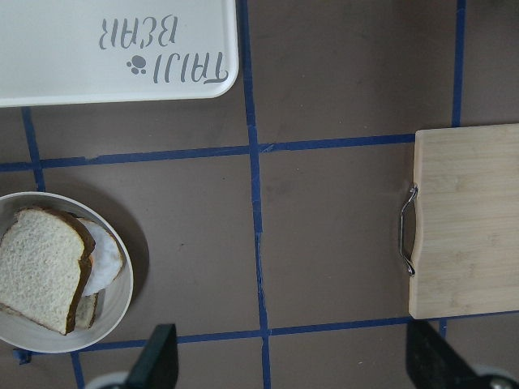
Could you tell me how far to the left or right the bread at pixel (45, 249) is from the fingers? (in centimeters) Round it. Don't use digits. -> Twenty-four centimetres left.
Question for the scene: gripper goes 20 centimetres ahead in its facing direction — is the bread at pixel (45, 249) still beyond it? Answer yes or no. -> Yes.
